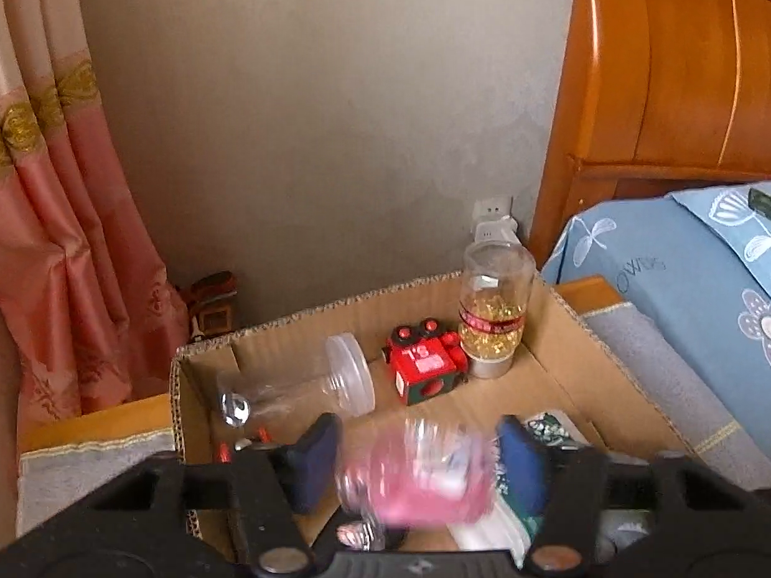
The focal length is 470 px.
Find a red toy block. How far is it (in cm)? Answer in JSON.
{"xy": [425, 369], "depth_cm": 29.6}
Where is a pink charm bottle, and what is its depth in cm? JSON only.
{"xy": [419, 484], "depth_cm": 12.6}
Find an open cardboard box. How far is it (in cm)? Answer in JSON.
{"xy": [569, 369], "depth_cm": 30.5}
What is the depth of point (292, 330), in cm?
28.1
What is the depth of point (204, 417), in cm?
26.7
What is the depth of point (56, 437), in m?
0.270
